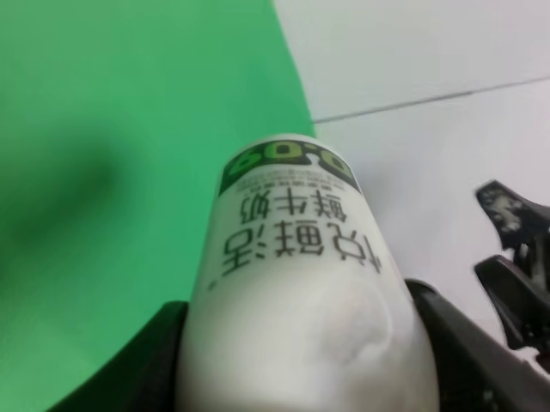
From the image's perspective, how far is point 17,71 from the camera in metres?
0.316

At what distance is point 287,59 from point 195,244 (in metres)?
0.313

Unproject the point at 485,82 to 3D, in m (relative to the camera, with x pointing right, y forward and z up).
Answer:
(0.276, 0.687, 0.157)

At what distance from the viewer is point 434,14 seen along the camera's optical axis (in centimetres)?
64.7

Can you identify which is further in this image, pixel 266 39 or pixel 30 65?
pixel 266 39

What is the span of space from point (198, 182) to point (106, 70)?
0.127 metres

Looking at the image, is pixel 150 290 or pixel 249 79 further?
pixel 249 79

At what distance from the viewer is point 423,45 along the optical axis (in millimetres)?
669

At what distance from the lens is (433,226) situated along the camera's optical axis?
85.6 cm

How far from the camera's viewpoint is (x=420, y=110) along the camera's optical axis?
0.735m

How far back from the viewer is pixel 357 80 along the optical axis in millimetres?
712

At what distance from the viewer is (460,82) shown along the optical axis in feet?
2.277

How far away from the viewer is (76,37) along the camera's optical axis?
0.354 m

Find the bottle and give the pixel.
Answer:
(292, 258)

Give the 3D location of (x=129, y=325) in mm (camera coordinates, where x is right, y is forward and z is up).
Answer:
(-103, 372, -87)

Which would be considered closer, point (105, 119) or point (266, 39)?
point (105, 119)

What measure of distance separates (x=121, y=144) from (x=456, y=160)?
21.53 inches

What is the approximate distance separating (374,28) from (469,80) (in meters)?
0.144
